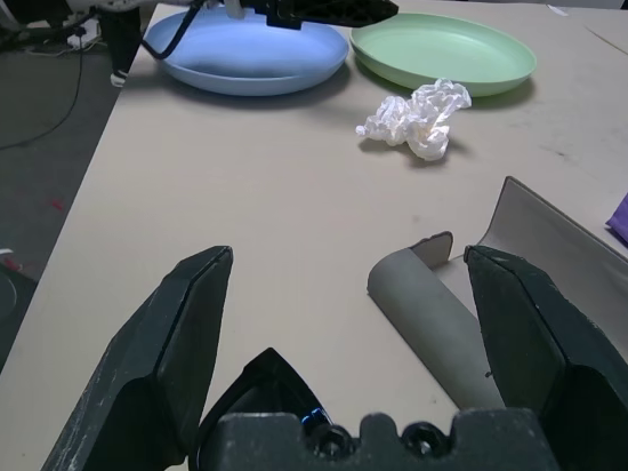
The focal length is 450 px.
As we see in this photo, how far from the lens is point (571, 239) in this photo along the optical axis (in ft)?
0.712

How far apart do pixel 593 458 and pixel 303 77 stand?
343 mm

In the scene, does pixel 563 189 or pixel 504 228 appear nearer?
pixel 504 228

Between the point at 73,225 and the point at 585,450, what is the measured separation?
250 mm

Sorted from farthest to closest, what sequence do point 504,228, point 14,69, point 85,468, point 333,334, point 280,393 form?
point 14,69, point 504,228, point 333,334, point 280,393, point 85,468

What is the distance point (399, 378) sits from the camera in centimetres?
20.1

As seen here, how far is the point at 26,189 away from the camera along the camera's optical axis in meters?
1.514

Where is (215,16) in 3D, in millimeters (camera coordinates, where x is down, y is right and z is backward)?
(-237, -107, -475)

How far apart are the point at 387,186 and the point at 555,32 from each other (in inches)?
18.81

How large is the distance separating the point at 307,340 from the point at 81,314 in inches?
4.14

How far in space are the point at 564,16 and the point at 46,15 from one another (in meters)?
0.698

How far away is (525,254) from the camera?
0.244m

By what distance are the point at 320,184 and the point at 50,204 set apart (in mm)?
1474

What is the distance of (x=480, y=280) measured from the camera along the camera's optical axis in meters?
0.114

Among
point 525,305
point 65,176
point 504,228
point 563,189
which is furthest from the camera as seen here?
point 65,176

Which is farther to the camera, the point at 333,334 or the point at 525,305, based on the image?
the point at 333,334

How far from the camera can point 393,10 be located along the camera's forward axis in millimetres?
317

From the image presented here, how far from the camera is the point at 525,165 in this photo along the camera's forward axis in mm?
346

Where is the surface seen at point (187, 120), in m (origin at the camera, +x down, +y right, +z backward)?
(-0.088, -0.097, -0.340)

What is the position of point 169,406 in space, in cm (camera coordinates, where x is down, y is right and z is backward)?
(3.0, -2.6, -8.0)

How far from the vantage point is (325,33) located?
466mm

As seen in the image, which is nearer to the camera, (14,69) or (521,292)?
(521,292)

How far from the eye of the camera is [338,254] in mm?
254
